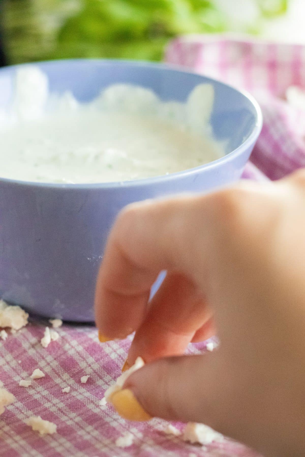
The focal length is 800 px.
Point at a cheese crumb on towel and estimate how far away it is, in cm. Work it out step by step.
Location: (200, 434)
Edge pixels: (183, 431), (223, 438)
Apparent span = sqrt((223 - 183)**2 + (438 - 431)**2) = 41 px
True span ~ 1.7 cm
Depth = focal length * true span / apparent span = 800 * 1.7 / 41 = 33.2 cm
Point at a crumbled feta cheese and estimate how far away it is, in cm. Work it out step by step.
Location: (123, 379)
Edge pixels: (105, 398), (142, 359)
Apparent span = sqrt((142 - 105)**2 + (398 - 359)**2) = 54 px
True span ~ 2.1 cm
Depth = focal length * true span / apparent span = 800 * 2.1 / 54 = 31.1 cm
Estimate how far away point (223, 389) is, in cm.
26.2
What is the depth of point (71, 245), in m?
0.379
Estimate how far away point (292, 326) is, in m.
0.249
